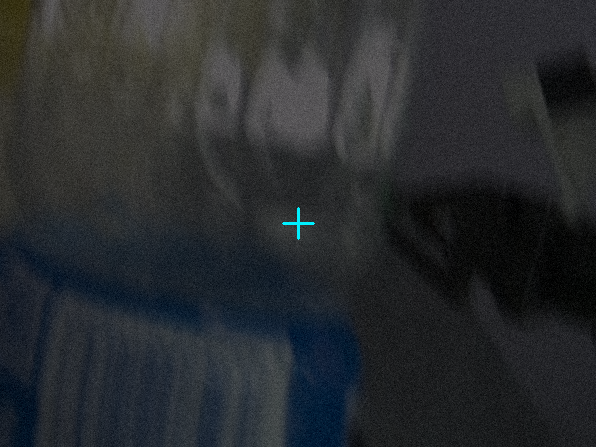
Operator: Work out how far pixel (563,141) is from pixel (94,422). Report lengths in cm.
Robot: Approximately 37.9 centimetres.
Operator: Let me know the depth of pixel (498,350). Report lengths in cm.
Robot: The depth is 80.8 centimetres.
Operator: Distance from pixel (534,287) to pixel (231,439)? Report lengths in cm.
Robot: Around 32.6 centimetres, point to point.
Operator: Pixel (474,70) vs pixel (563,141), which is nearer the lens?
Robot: pixel (563,141)
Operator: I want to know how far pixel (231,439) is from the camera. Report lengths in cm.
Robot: It's 6.8 centimetres away.
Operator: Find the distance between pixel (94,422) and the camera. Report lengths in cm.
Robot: Somewhere near 6.3 centimetres.
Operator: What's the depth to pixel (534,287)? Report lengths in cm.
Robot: 36.7 centimetres.
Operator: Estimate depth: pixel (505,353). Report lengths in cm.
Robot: Somewhere near 82.9 centimetres.
